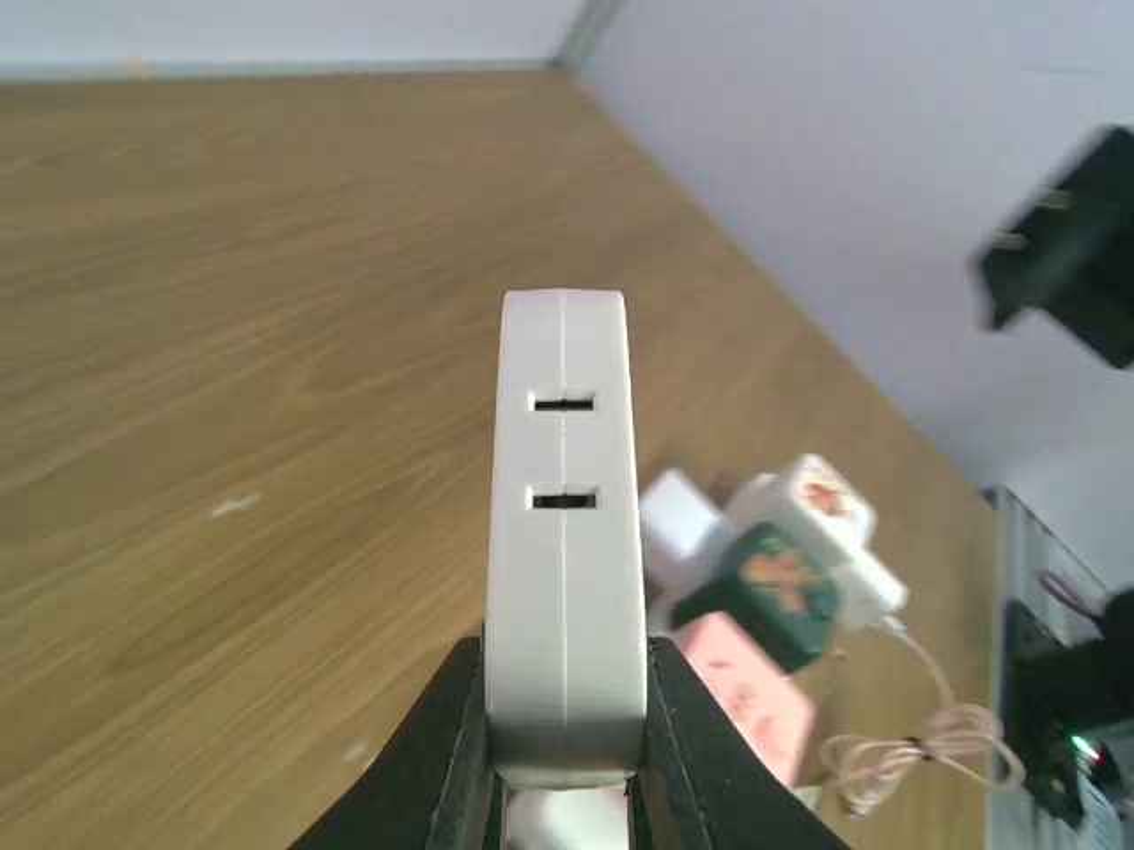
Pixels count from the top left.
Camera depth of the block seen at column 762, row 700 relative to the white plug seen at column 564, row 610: farther.
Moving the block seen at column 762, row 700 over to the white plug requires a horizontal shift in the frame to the left.
